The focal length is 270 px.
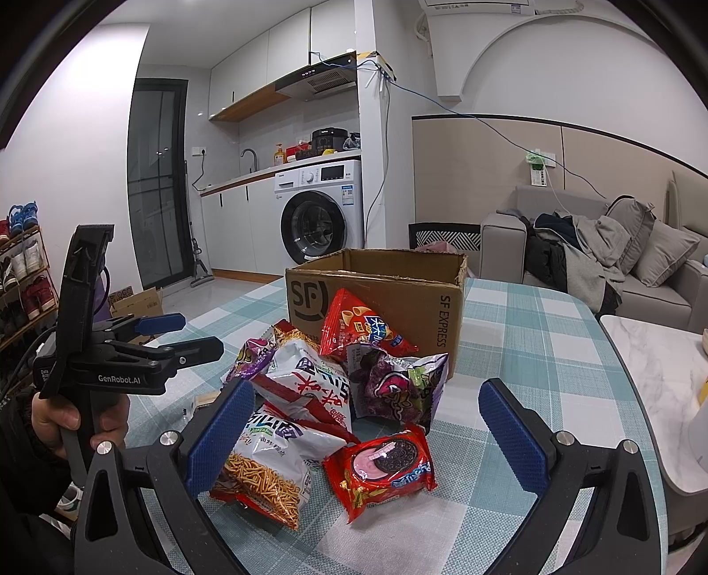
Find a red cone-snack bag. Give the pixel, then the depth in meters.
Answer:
(359, 327), 0.241 meters

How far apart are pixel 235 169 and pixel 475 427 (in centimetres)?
320.1

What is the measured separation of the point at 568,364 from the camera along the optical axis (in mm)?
273

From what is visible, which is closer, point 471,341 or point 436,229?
point 471,341

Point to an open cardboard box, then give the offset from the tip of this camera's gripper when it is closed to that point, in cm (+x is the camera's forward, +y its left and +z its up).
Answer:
(398,292), offset (12.4, -2.8, 4.9)

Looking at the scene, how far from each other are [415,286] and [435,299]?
22 millimetres

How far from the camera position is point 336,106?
183.6 centimetres

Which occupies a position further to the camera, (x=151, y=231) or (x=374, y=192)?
(x=151, y=231)

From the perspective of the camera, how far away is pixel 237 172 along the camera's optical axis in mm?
2517

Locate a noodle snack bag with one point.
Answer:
[270, 463]

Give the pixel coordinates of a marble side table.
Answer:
(654,353)

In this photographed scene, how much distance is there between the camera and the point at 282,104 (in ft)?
6.636

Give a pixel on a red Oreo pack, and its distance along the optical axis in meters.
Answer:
(384, 469), 0.156 meters

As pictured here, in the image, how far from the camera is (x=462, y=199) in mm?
1708

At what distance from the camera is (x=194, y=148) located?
198.3 cm

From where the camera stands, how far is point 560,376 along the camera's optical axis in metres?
0.255

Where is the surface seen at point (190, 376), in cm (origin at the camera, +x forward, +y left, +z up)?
(29.7, 23.5, -9.4)

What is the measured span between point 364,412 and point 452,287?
13.4cm

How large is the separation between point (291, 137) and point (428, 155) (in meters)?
1.321

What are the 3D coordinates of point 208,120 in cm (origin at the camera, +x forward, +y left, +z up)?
(197.4, 166.1, 194.6)

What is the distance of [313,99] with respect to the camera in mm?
1891

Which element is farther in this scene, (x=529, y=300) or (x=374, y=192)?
(x=374, y=192)
